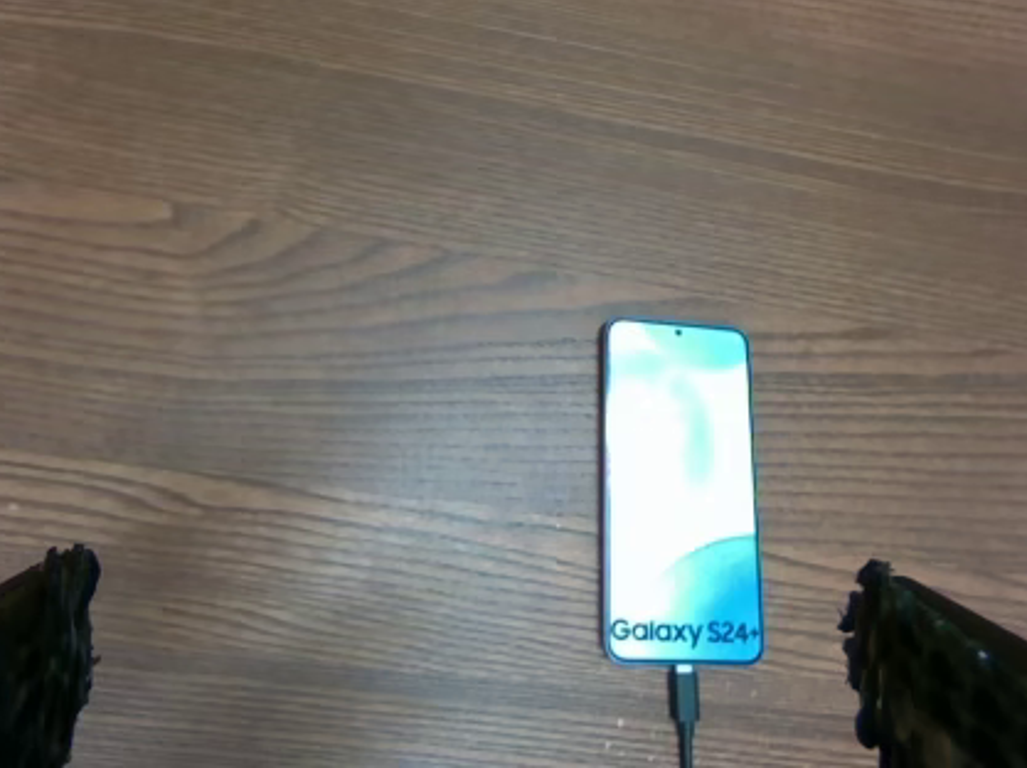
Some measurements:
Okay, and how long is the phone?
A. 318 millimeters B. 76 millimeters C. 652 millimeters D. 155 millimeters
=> D. 155 millimeters
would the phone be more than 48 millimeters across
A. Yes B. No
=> A. Yes
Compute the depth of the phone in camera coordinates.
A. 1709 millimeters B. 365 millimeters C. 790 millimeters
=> B. 365 millimeters
